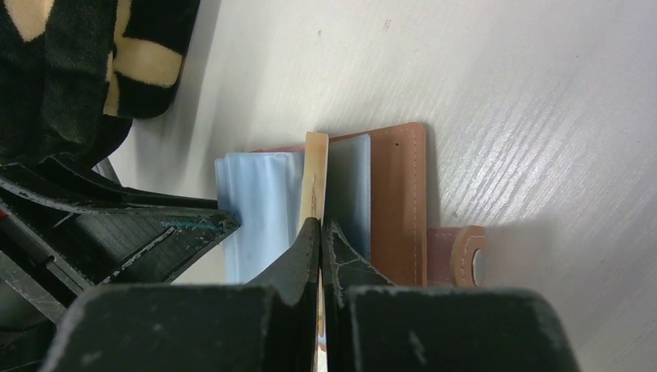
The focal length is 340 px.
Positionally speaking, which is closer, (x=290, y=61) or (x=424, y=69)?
(x=424, y=69)

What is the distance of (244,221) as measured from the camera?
0.204 metres

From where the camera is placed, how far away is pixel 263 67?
0.212 m

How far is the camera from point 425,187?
13.3 centimetres

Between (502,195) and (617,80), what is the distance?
44mm

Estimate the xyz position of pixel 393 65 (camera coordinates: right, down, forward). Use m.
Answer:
(0.027, -0.051, 0.145)

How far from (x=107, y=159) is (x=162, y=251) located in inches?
15.03

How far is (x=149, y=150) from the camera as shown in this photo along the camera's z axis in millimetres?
363

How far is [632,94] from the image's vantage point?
9.2cm

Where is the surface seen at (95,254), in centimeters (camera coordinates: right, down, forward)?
(-12.6, 3.7, 18.2)

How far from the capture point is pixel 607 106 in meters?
0.095

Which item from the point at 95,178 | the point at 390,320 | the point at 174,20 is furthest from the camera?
the point at 174,20

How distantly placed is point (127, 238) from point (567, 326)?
7.93 inches

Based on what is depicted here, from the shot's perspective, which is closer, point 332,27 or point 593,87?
point 593,87

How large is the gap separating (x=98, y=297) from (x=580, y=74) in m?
0.125

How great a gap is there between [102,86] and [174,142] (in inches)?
3.22

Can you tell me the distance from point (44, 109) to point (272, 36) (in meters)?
0.179

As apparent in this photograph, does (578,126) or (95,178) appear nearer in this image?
(578,126)

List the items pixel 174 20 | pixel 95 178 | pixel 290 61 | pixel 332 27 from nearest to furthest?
pixel 332 27
pixel 290 61
pixel 95 178
pixel 174 20

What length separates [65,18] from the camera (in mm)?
218

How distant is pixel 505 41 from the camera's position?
113 mm

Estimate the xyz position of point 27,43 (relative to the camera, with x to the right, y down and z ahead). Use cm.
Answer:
(-20.2, -9.6, 22.6)

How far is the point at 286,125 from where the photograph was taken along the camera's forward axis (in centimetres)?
19.7
